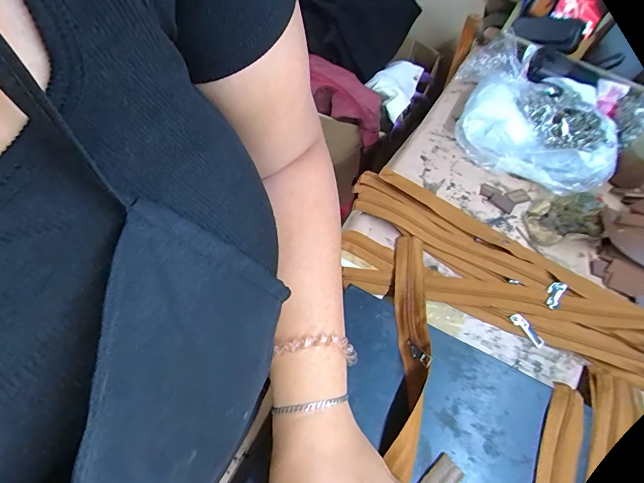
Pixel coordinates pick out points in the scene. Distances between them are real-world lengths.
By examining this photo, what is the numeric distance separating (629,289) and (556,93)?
10.56 inches

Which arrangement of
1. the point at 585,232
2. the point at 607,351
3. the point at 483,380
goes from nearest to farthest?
the point at 483,380 < the point at 607,351 < the point at 585,232

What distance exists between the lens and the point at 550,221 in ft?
1.534

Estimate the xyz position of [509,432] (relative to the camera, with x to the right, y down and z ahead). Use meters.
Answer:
(0.159, 0.162, 0.316)

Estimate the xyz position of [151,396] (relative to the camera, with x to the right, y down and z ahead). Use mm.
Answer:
(-64, 59, 141)

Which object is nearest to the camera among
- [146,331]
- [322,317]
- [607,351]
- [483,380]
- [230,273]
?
[146,331]

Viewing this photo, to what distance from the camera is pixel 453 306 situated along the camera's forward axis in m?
0.399

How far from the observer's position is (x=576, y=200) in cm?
44.9

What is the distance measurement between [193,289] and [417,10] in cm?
93.2

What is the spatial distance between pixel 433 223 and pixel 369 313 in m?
0.152

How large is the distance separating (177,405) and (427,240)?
0.340 metres

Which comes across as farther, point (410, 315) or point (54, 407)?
point (410, 315)

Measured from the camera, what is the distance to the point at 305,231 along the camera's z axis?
284mm

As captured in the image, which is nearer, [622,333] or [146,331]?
[146,331]

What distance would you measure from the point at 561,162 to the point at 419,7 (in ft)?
1.841

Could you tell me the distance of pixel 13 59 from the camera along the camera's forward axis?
102 mm

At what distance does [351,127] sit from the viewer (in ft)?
2.248

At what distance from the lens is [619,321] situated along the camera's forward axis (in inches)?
15.54

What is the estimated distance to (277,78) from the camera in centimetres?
21.6

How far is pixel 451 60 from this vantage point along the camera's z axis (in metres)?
0.755

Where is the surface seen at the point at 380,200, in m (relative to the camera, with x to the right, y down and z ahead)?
(0.071, -0.050, 0.450)

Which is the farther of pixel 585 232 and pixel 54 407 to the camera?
pixel 585 232

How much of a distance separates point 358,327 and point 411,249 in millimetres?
122
